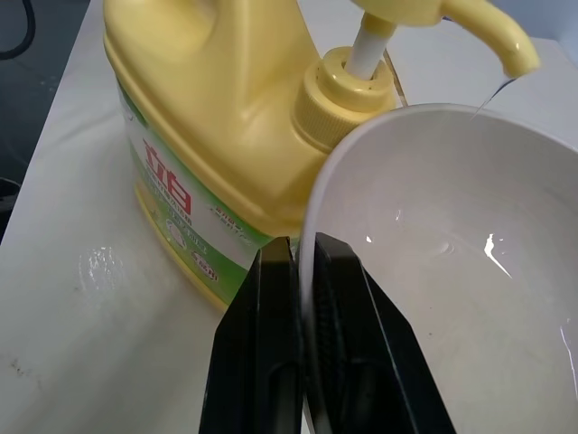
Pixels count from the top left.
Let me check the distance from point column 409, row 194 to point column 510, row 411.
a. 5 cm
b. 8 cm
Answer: b. 8 cm
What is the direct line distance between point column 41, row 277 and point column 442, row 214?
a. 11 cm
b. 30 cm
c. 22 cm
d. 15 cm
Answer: c. 22 cm
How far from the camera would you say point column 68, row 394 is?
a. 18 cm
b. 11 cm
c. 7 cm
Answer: a. 18 cm
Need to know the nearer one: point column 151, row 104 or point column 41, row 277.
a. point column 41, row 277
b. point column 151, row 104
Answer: b. point column 151, row 104
